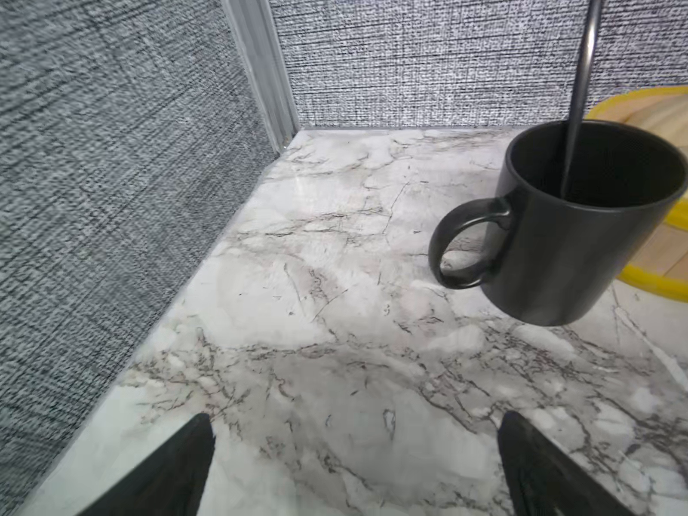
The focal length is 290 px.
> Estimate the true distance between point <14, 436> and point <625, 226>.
My estimate is 40.3 cm.
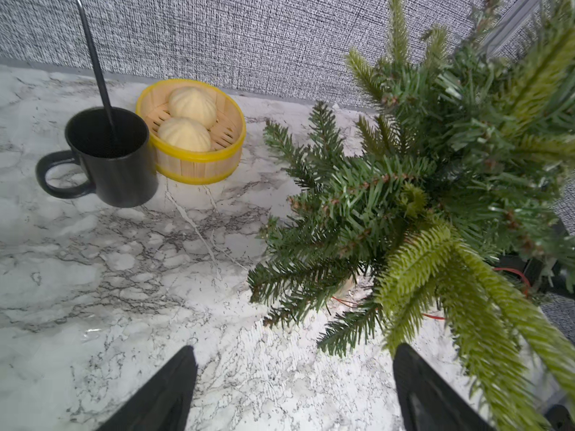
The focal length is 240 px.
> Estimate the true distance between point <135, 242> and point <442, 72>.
My estimate is 37.3 cm.
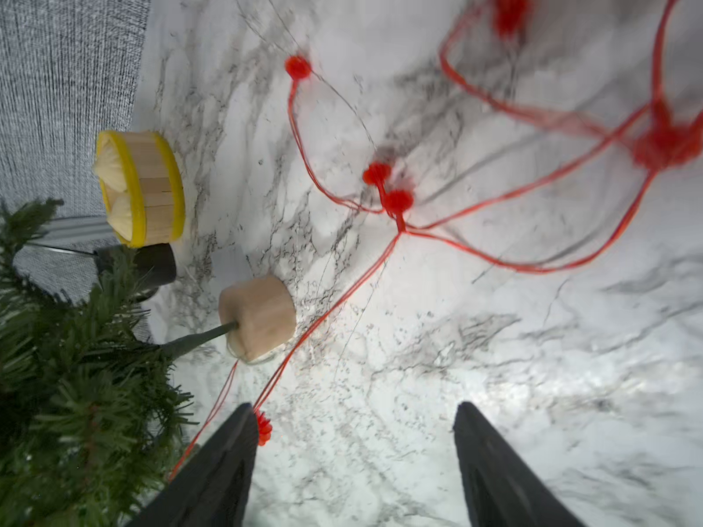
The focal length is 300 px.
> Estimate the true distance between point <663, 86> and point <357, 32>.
My estimate is 16.7 cm.
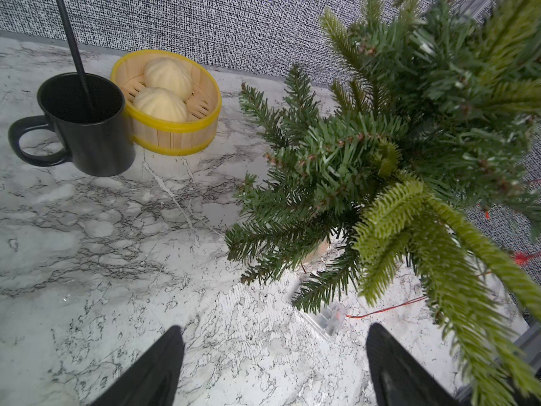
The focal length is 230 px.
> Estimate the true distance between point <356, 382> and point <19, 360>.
My estimate is 39.9 cm.
